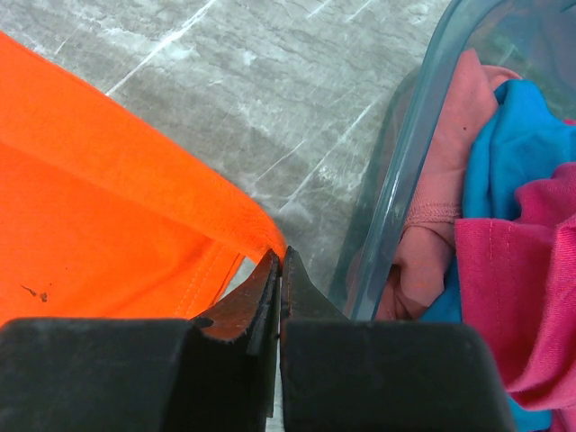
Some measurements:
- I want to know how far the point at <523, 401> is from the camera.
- Roughly 12 cm.
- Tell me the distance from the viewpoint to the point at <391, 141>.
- Roughly 25 cm.
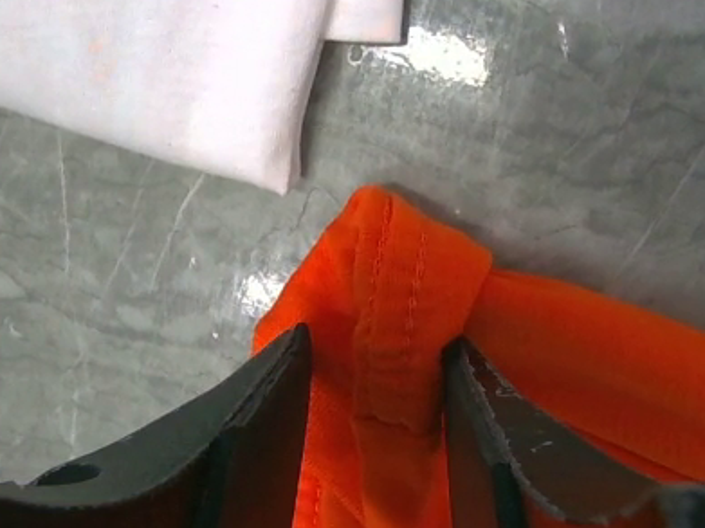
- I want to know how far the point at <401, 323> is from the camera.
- Roughly 14 cm.
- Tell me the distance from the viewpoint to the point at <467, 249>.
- Roughly 14 cm.
